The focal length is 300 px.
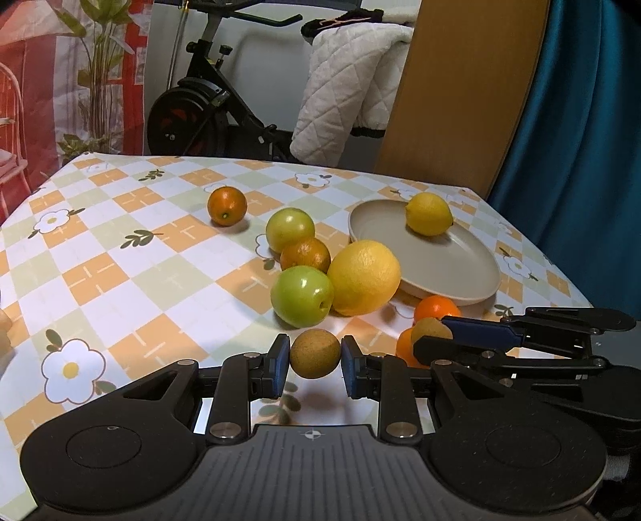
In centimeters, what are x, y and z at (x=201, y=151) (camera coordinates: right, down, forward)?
(-48.5, -51.7, 116.3)

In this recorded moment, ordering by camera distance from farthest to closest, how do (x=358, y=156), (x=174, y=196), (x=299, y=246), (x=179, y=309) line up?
(x=358, y=156), (x=174, y=196), (x=299, y=246), (x=179, y=309)

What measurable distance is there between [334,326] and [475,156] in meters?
0.643

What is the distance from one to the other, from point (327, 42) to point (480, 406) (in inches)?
39.22

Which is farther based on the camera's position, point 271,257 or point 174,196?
point 174,196

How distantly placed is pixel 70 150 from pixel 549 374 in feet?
3.571

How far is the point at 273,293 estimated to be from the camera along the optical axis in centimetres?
21.5

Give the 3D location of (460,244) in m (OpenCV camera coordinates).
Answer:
(0.200, -0.036, 0.375)

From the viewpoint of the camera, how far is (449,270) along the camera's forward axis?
32.8 cm

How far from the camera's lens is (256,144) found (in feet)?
3.558

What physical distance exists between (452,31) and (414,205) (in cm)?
52.0

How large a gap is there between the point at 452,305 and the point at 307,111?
77.3cm

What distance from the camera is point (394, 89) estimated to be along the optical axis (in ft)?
2.474

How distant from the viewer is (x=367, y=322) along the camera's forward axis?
0.249 meters

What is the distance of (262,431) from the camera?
0.061 meters

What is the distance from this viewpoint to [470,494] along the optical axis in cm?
3.7

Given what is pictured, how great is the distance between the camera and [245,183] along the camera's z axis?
41.5cm

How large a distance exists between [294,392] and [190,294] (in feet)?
0.385

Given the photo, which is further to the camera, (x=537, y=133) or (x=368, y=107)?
(x=368, y=107)

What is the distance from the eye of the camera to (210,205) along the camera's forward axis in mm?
298

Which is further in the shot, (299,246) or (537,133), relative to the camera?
(537,133)

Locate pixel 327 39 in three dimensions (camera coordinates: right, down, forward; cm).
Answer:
(4.3, -72.7, 73.2)

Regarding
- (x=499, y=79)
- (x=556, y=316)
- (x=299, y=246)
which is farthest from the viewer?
(x=499, y=79)
